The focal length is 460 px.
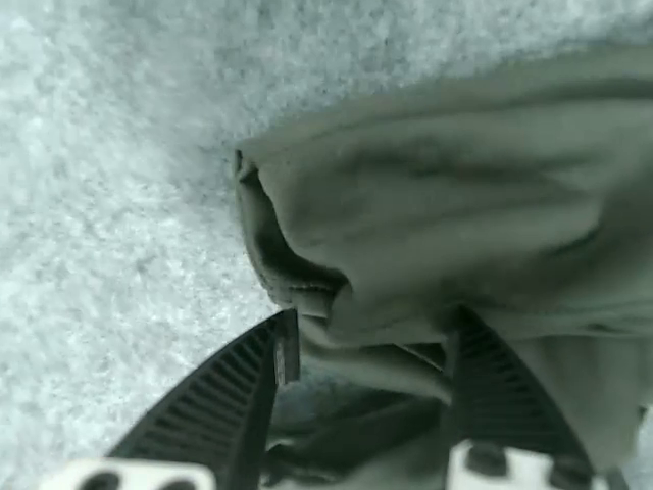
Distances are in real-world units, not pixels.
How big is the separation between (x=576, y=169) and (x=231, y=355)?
0.324 ft

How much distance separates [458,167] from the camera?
0.391 feet

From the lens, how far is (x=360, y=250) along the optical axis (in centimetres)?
12.6

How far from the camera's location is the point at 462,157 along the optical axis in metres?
0.118

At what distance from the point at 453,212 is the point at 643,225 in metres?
0.049

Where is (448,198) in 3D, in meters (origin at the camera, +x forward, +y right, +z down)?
(0.122, 0.033, -0.013)

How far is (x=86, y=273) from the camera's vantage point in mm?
140

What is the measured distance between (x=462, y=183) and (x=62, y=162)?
10.9 cm

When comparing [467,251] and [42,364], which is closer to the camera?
[467,251]

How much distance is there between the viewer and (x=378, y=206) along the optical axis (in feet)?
0.404

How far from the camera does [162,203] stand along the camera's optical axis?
5.20 inches

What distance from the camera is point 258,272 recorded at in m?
0.132

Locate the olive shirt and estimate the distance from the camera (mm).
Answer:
(439, 226), 123 mm

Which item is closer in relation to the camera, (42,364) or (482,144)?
(482,144)

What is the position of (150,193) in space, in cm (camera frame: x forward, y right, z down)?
(13.1, -4.9, -1.5)

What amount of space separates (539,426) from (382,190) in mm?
65

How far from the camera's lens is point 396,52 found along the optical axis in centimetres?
11.7

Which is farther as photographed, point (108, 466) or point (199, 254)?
point (199, 254)
